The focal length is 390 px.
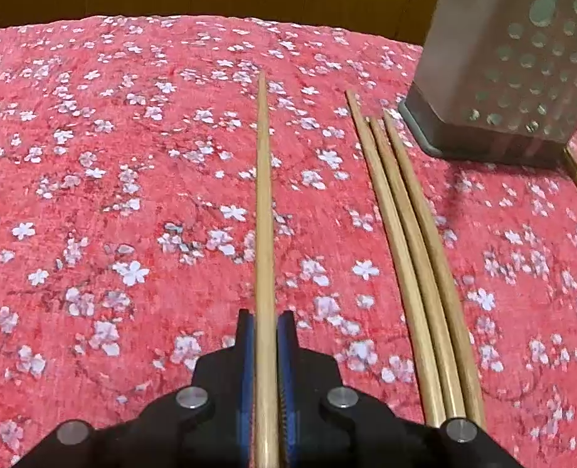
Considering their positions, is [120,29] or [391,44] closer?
[120,29]

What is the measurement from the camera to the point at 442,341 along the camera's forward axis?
0.136m

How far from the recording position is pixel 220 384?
0.271 feet

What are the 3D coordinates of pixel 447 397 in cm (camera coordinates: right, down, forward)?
(5.8, 5.9, 12.3)

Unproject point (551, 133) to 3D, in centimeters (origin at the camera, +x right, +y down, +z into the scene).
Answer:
(18.2, -6.8, 21.3)

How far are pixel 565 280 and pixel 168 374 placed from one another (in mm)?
200

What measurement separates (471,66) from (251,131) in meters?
0.123

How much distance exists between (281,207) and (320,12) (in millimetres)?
1283

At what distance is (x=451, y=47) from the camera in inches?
7.00

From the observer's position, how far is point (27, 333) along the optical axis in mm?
113

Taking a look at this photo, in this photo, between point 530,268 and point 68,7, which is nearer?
point 530,268

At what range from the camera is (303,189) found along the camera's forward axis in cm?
17.9

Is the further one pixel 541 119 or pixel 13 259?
pixel 541 119

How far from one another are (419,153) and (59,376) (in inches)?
8.34

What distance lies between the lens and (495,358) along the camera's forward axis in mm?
138

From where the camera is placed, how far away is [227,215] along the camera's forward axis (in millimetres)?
162

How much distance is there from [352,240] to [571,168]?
0.723 feet

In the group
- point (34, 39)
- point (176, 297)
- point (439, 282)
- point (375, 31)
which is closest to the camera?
point (176, 297)

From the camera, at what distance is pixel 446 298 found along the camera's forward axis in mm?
149

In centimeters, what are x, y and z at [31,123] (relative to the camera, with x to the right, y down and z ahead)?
(-15.0, -6.5, 18.2)

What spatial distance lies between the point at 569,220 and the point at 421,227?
0.417 feet

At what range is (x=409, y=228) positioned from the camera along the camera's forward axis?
169mm

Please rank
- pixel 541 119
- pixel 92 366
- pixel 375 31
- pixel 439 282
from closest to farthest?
pixel 92 366, pixel 439 282, pixel 541 119, pixel 375 31
